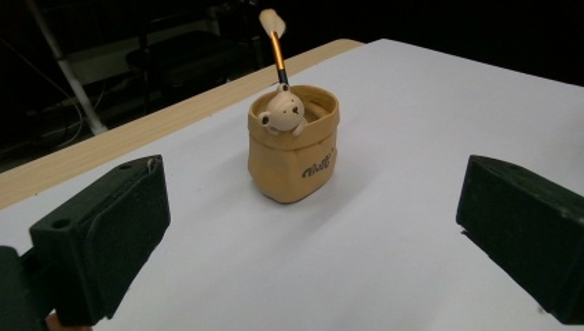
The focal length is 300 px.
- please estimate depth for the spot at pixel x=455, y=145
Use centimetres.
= 32.6
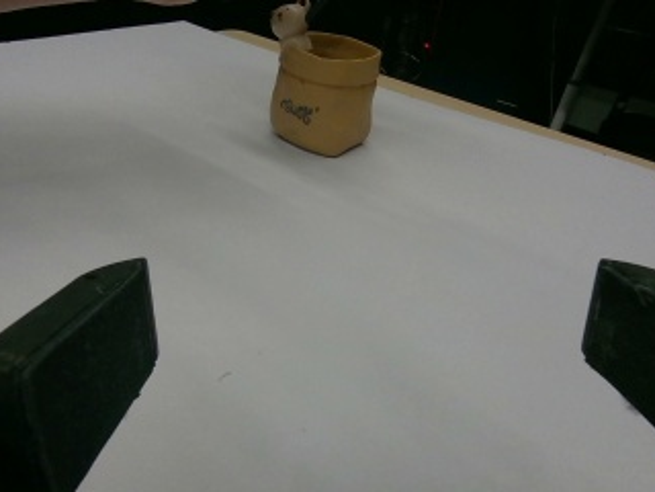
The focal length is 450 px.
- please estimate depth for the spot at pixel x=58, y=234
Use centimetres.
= 25.4
